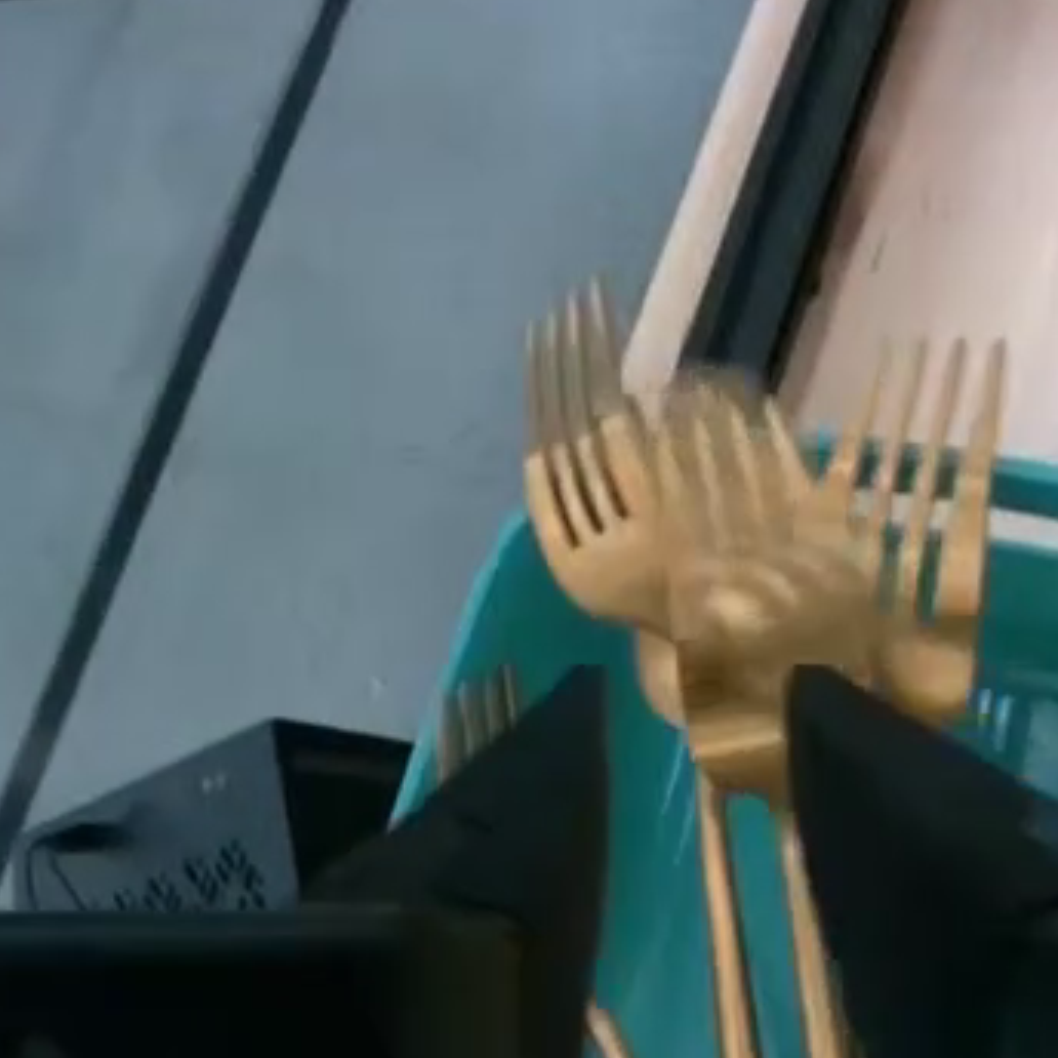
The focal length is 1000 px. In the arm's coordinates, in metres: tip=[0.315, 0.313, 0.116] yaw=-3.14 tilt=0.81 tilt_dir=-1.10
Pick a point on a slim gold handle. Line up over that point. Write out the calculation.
Slim gold handle: pixel (715, 862)
Where the gripper would land: (895, 804)
Gap right in the image: about -0.017 m
Gap up in the image: about -0.013 m
Image right, in the arm's axes = (cos(yaw), sin(yaw)) = (cos(-3.14), sin(-3.14)) = (-1.000, -0.002)
Image up, in the arm's axes = (-sin(yaw), cos(yaw)) = (0.002, -1.000)
Move = gap right * image right + gap up * image up = -0.017 * (-1.000, -0.002) + (-0.013) * (0.002, -1.000) = (0.017, 0.013) m
Target = tip + move = (0.315, 0.313) + (0.017, 0.013) = (0.332, 0.326) m
Length of the move = sqrt(0.017^2 + 0.013^2) = 0.021 m
Lined up already (within 0.02 m)? 0.021 >= 0.02, so no
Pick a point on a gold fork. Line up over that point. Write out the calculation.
Gold fork: pixel (585, 469)
Where the gripper would land: (895, 804)
Gap right in the image: about -0.026 m
Gap up in the image: about 0.044 m
Image right, in the arm's axes = (cos(yaw), sin(yaw)) = (cos(-3.14), sin(-3.14)) = (-1.000, -0.002)
Image up, in the arm's axes = (-sin(yaw), cos(yaw)) = (0.002, -1.000)
Move = gap right * image right + gap up * image up = -0.026 * (-1.000, -0.002) + 0.044 * (0.002, -1.000) = (0.026, -0.044) m
Target = tip + move = (0.315, 0.313) + (0.026, -0.044) = (0.341, 0.269) m
Length of the move = sqrt(0.026^2 + (-0.044)^2) = 0.051 m
Lined up already (within 0.02 m)? 0.051 >= 0.02, so no
